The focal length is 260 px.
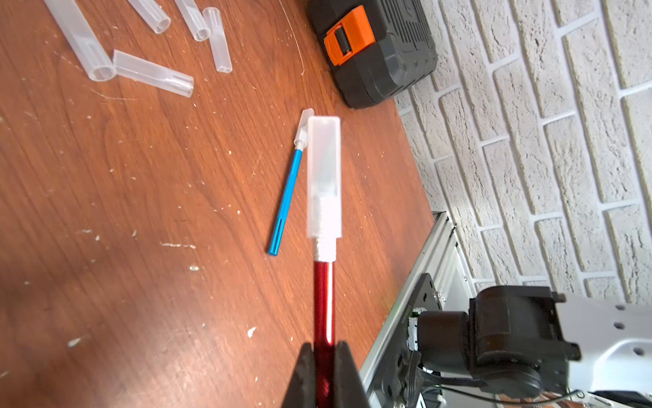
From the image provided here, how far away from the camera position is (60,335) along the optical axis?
11.3 cm

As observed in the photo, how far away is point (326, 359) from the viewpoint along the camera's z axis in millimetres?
79

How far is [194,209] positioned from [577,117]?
0.573m

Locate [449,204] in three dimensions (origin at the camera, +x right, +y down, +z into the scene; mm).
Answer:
(270, 0, 577)

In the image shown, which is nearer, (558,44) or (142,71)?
(142,71)

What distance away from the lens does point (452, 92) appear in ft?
1.645

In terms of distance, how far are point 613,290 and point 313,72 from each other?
2.122 ft

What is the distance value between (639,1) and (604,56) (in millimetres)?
63

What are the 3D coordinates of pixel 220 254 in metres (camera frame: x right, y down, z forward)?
(-0.070, 0.031, 0.175)

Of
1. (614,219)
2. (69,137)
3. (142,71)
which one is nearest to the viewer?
(69,137)

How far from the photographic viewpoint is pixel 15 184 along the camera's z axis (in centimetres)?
11.2

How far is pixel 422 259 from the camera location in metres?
0.433

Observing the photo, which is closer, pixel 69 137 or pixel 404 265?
pixel 69 137

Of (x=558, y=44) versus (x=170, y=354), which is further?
(x=558, y=44)

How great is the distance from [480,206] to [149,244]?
581 mm

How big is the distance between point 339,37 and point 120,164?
25.5cm

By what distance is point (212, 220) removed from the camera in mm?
176

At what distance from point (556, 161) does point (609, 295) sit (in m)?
0.266

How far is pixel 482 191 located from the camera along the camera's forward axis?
0.536m

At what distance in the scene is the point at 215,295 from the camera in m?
0.167

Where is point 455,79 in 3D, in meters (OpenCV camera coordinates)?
(0.242, -0.218, 0.492)

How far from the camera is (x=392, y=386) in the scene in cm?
27.8

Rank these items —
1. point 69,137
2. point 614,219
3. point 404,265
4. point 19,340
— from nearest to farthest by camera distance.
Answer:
1. point 19,340
2. point 69,137
3. point 404,265
4. point 614,219
